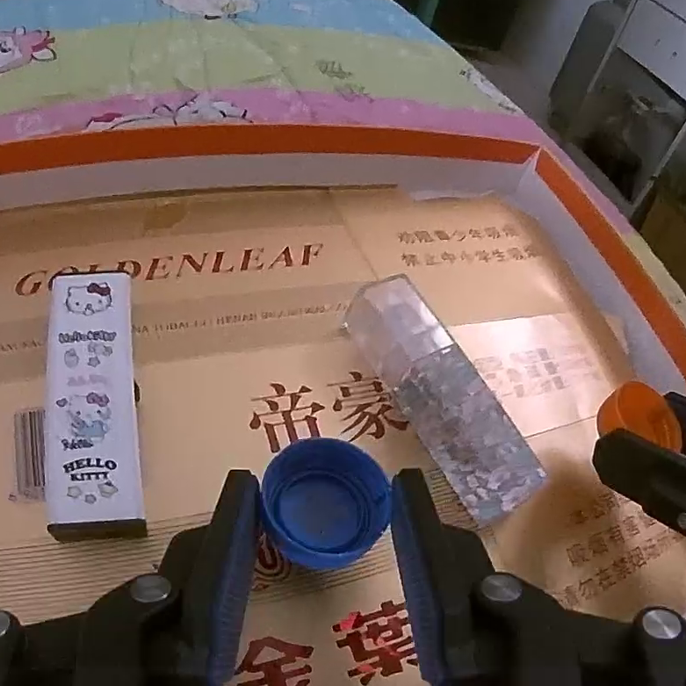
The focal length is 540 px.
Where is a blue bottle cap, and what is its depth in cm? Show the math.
Position in the image: (326, 506)
Opposite edges: (325, 438), (325, 571)
Apparent size = 571 − 438 = 133 px
Real size ≈ 3.1 cm
Distance = focal length × real size / apparent size = 540 × 3.1 / 133 = 12.6 cm
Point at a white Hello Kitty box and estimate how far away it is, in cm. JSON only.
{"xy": [93, 405], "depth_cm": 12.8}
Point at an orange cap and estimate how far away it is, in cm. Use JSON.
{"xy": [633, 414], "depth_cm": 14.9}
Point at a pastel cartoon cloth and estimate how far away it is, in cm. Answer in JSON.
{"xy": [159, 32], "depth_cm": 31.9}
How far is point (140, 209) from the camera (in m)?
0.197
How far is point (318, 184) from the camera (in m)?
0.226
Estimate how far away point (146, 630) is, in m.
0.065
